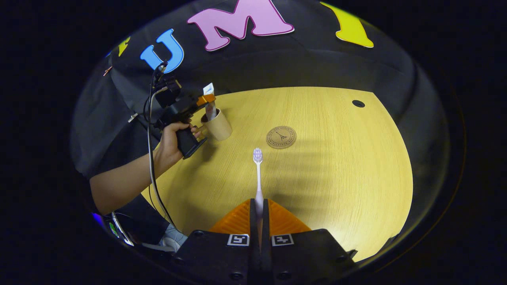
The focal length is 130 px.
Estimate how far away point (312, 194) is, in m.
0.248
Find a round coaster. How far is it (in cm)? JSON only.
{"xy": [280, 137], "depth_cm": 38.4}
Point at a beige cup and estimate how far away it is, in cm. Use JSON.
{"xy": [217, 126], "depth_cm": 40.5}
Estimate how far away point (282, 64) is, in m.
0.417
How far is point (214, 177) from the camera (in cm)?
36.4
